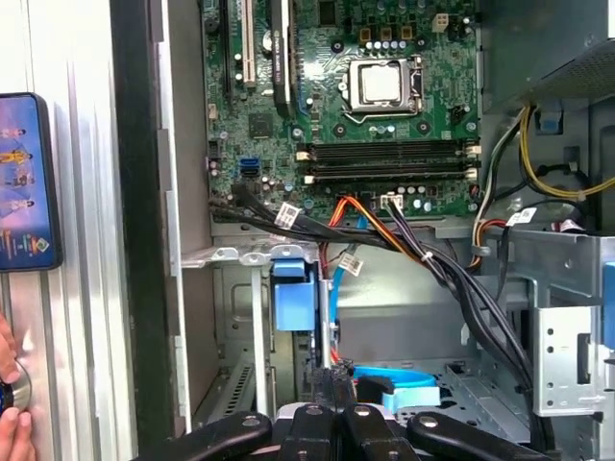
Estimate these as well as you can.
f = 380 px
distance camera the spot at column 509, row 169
Approximately 13.8 inches.
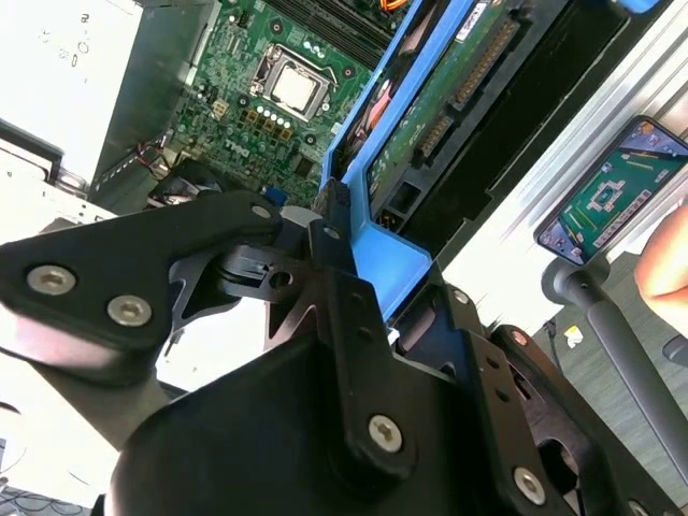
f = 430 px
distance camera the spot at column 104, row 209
Approximately 12.9 inches.
